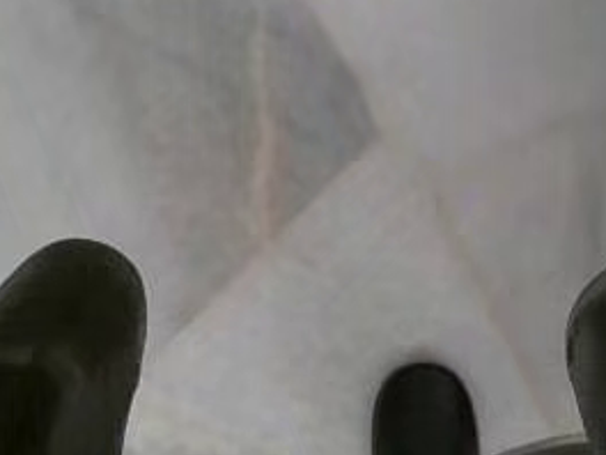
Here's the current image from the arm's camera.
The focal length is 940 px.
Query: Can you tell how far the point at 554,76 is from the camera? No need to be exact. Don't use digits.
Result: sixty-three centimetres
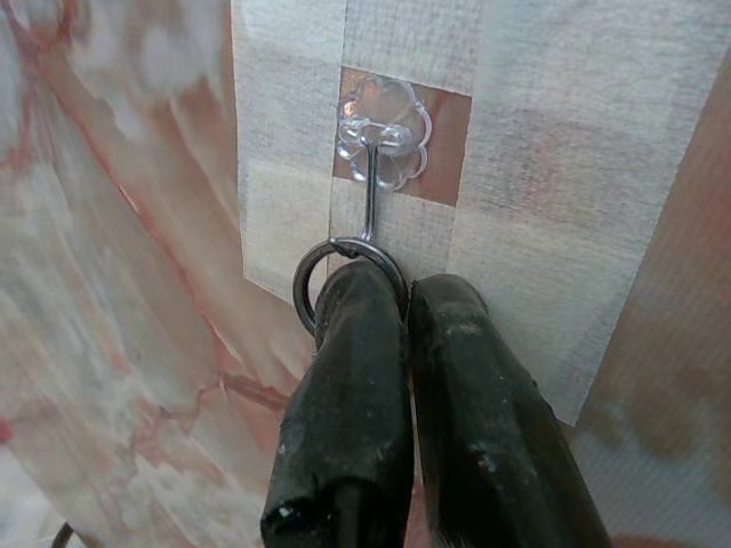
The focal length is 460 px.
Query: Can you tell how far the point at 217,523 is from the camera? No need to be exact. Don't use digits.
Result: twenty-six centimetres
